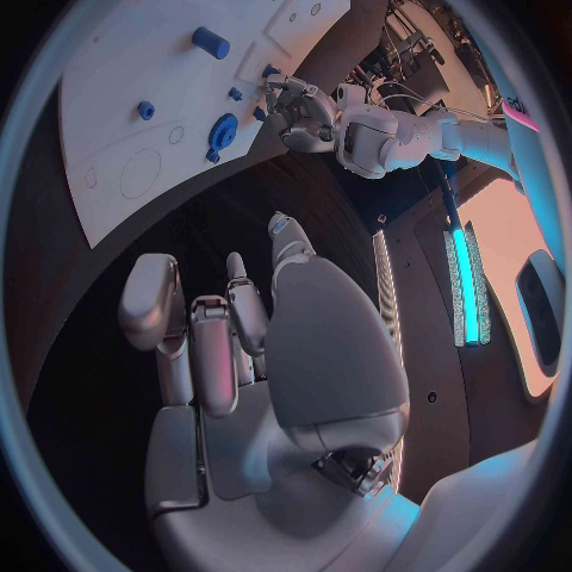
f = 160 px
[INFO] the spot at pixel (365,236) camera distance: 241 cm
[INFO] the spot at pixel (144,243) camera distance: 24 cm
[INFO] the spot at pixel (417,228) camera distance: 177 cm
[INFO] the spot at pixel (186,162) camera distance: 21 cm
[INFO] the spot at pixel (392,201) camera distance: 227 cm
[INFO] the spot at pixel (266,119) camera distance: 33 cm
